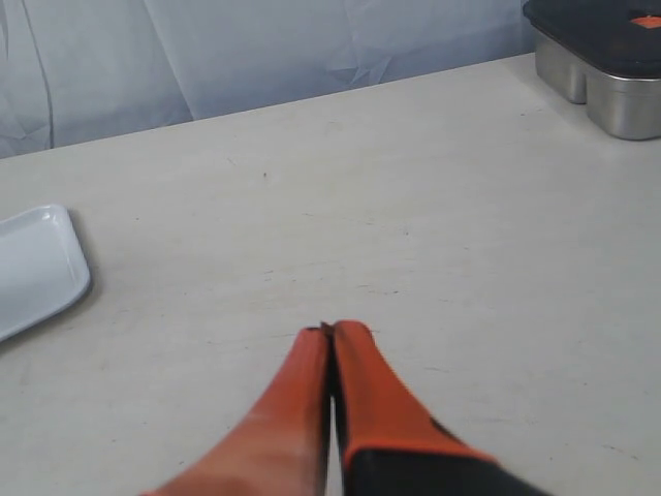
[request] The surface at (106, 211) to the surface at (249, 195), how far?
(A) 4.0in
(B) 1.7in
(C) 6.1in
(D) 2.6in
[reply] C
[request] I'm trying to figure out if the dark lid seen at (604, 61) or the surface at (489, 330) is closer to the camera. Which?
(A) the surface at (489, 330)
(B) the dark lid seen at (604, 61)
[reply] A
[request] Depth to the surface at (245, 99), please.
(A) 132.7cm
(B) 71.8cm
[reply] B
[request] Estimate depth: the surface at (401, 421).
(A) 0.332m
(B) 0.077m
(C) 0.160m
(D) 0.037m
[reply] B
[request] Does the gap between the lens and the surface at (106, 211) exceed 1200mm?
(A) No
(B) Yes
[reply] A
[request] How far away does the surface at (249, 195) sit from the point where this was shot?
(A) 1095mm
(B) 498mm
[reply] B
